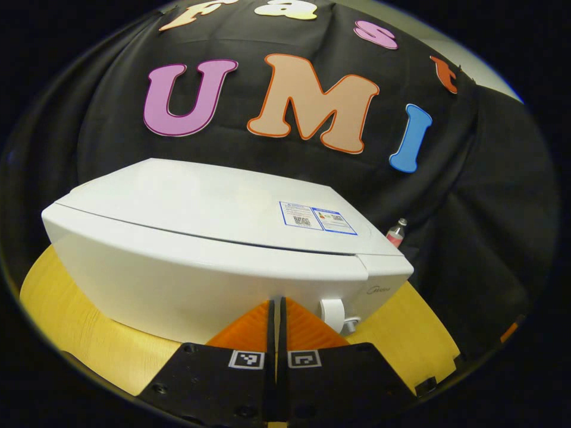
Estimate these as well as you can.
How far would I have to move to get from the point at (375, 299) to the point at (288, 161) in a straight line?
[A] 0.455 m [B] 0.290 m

A

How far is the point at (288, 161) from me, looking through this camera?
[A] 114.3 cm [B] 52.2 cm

B

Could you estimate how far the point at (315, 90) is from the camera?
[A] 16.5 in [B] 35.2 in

A

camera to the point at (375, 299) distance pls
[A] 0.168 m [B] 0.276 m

A

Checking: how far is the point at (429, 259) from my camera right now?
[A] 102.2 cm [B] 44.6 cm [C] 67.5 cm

C

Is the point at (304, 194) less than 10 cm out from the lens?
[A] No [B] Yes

A

